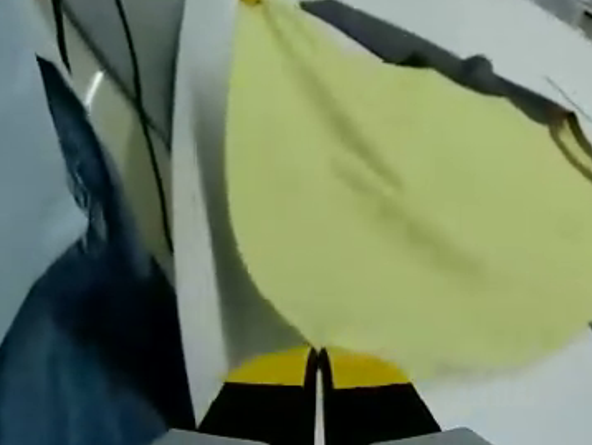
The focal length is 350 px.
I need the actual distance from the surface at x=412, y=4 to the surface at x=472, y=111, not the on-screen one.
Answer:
42.7cm or so.
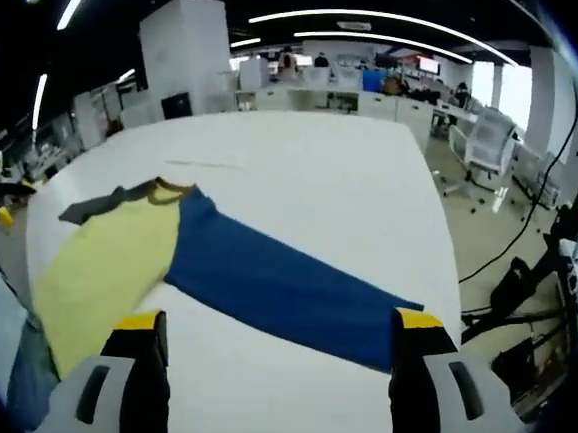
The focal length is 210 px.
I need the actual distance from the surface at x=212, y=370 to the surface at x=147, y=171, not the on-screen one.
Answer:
60.8cm or so.
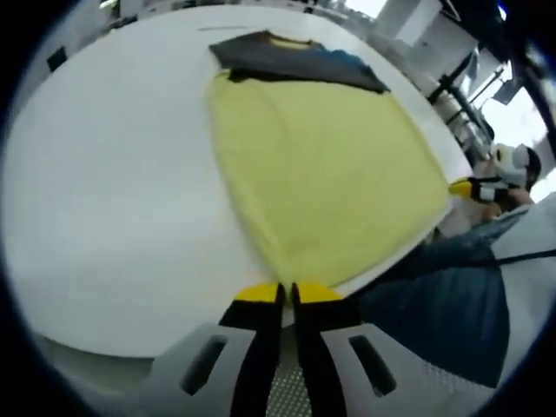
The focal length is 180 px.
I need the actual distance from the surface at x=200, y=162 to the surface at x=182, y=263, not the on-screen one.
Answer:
8.2cm or so.
